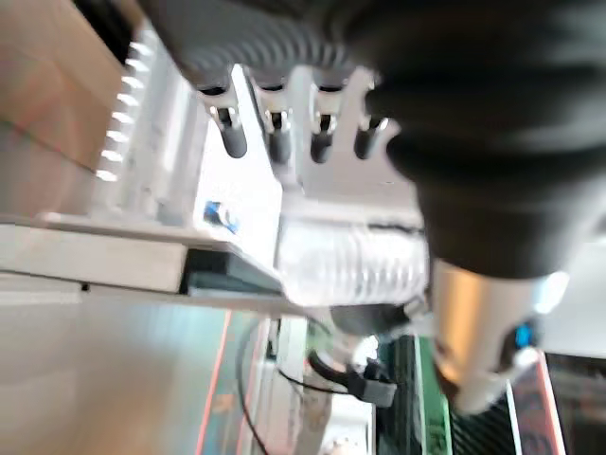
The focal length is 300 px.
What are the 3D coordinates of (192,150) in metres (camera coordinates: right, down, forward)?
(-0.147, -0.119, 0.375)

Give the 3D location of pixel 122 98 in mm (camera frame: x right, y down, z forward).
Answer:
(-260, -204, 415)

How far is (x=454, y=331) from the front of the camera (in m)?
0.115

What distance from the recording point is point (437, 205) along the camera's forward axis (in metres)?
0.076

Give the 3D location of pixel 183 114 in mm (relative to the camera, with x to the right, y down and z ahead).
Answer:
(-163, -168, 386)

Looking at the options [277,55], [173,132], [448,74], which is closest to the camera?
[448,74]

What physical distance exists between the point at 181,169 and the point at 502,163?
379 mm

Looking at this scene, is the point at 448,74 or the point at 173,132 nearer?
the point at 448,74

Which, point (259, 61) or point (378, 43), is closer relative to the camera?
point (378, 43)

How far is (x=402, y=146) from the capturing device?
72 millimetres

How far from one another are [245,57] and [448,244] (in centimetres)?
7.4

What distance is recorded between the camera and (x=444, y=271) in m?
0.096

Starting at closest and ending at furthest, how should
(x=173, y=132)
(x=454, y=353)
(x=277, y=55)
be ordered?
1. (x=277, y=55)
2. (x=454, y=353)
3. (x=173, y=132)

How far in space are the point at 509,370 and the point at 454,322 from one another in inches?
1.51

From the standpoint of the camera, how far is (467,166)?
0.063 metres

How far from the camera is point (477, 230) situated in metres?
0.074

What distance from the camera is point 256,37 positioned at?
6.8 centimetres

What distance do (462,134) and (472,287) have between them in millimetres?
52

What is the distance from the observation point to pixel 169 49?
76 mm

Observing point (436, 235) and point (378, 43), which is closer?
point (378, 43)

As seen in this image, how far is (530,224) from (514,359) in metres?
0.077

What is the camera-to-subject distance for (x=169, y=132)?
1.256 ft

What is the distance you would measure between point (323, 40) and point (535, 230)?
6.3 cm
